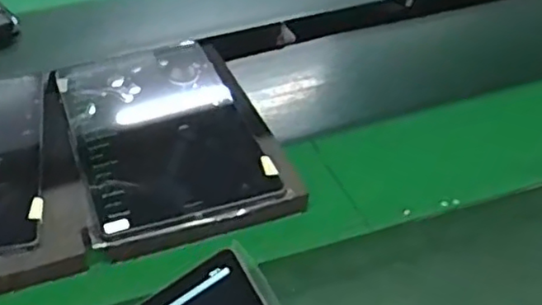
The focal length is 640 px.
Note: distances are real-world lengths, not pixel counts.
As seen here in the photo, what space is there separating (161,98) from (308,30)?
24.4 cm

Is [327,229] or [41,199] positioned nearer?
[41,199]

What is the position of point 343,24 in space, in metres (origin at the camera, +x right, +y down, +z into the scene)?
(0.088, -0.161, 0.829)

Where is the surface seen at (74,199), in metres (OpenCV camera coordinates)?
(-0.174, 0.042, 0.552)

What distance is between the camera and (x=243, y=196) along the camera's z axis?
1.845ft

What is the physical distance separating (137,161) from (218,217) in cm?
10.4

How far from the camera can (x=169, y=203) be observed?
550 millimetres

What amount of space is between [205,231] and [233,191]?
0.043 meters

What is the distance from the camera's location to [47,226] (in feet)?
1.724

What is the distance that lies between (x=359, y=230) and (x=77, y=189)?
0.839 feet

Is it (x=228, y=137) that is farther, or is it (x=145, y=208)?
(x=228, y=137)

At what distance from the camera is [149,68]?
69.4 centimetres

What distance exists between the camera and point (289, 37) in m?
0.797

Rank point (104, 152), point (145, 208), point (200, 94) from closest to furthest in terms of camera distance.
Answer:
point (145, 208)
point (104, 152)
point (200, 94)

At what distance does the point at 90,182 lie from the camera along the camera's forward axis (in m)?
0.565

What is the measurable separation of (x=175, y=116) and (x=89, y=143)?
91 mm

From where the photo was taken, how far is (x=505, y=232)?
0.581 meters

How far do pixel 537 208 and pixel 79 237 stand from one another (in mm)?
388

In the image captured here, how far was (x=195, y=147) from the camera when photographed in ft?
2.010

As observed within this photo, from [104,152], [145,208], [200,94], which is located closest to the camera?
[145,208]

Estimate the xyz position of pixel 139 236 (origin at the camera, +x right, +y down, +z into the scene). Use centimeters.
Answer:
(-11.1, 7.1, 53.3)

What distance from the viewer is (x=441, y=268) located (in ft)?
1.824

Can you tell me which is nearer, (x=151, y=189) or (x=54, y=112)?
(x=151, y=189)
